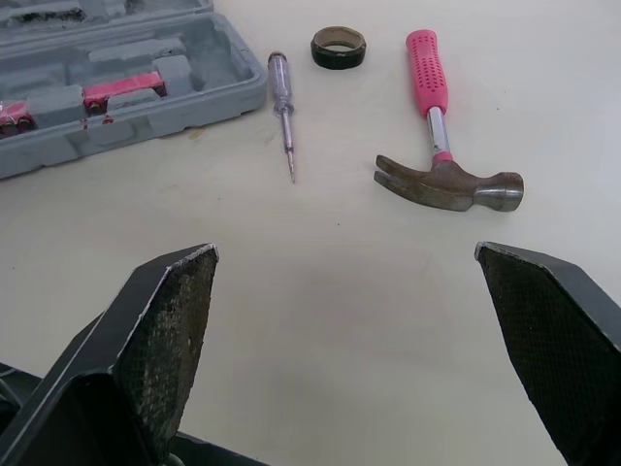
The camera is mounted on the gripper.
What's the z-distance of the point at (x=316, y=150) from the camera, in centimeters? 22 centimeters
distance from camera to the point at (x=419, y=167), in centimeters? 21 centimeters
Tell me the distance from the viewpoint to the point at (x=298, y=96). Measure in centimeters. 26 centimeters
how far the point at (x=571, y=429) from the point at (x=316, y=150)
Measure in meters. 0.18 meters
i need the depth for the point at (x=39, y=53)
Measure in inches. 10 inches
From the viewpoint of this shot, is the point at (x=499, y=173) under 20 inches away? Yes
